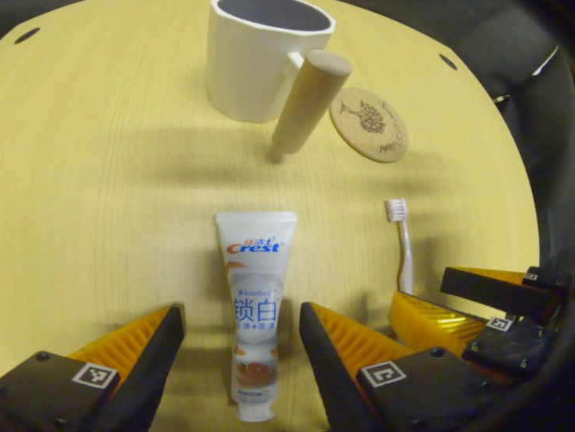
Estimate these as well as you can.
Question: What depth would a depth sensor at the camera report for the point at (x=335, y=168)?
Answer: 8 in

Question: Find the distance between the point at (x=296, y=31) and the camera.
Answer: 4 in

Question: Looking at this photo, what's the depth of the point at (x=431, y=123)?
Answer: 11 in

